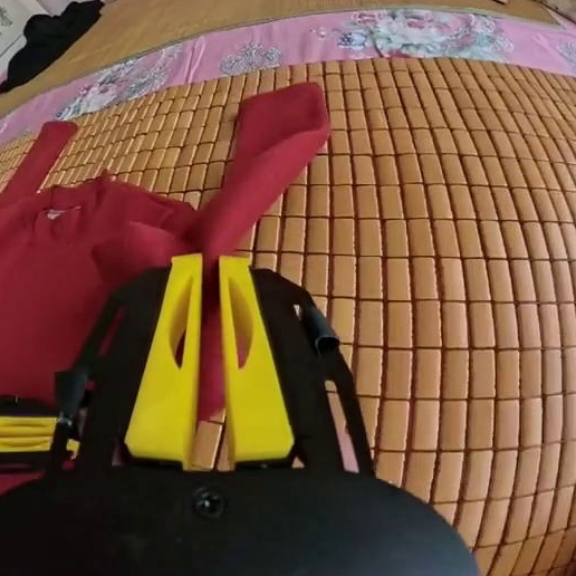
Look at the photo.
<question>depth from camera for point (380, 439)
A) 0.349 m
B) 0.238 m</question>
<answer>B</answer>
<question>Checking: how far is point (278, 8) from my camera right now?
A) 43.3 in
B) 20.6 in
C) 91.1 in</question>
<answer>B</answer>
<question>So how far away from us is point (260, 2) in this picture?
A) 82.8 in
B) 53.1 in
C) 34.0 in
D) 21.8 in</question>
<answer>D</answer>
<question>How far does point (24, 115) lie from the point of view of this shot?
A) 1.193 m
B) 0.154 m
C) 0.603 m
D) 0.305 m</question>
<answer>C</answer>
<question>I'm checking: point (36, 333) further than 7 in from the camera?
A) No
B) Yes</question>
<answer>B</answer>
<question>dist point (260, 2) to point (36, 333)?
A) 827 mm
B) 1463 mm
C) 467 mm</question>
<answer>A</answer>
